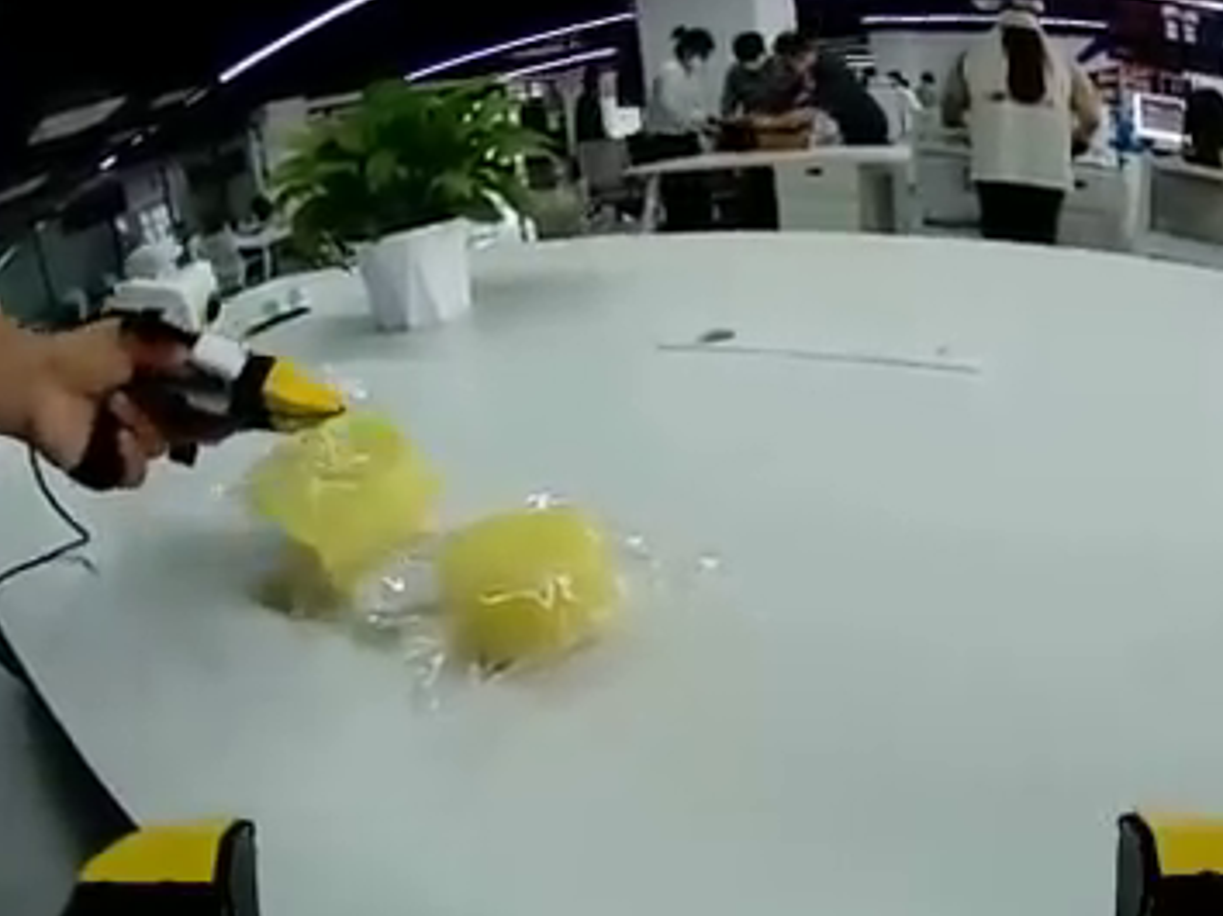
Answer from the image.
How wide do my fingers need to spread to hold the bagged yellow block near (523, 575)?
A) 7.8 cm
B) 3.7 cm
A)
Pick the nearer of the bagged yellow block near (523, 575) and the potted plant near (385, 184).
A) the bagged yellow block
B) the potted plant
A)
